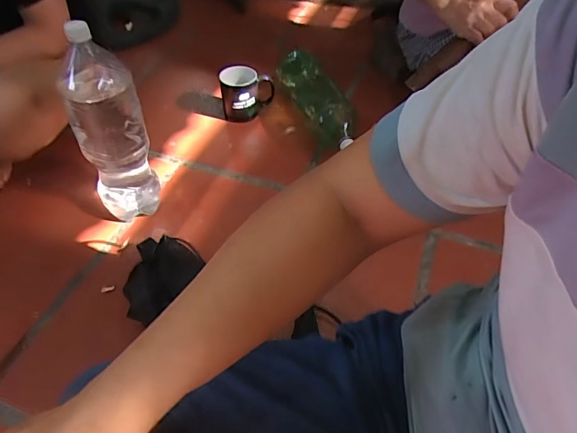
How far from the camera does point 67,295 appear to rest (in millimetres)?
674

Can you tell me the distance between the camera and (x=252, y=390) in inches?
15.01

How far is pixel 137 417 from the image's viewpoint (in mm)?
230

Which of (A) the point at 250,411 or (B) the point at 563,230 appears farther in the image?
(A) the point at 250,411

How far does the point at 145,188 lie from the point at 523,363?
2.155ft

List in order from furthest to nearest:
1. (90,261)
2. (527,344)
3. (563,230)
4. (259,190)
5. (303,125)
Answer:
(303,125) → (259,190) → (90,261) → (527,344) → (563,230)

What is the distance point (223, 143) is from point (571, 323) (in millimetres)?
814

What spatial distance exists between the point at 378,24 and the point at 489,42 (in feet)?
3.665

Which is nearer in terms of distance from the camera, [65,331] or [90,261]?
[65,331]

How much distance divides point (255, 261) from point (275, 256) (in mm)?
13

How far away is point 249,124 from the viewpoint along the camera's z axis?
3.125 ft

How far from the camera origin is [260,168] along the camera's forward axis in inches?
35.59

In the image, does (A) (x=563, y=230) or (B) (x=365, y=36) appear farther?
(B) (x=365, y=36)

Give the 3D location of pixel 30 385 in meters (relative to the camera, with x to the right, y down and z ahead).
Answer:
(-0.339, 0.222, 0.567)

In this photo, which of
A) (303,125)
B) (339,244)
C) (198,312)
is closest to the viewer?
(198,312)

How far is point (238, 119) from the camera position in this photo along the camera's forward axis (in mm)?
953

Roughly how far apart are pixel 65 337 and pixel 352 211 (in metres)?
0.515

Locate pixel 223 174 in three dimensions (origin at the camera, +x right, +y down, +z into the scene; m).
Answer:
(-0.129, -0.085, 0.863)

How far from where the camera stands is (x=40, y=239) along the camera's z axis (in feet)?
2.481

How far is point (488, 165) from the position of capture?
8.78 inches

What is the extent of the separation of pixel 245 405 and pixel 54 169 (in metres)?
0.659

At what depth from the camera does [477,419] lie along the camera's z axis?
286 mm

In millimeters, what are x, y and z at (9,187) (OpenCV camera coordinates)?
(-522, -55, 808)
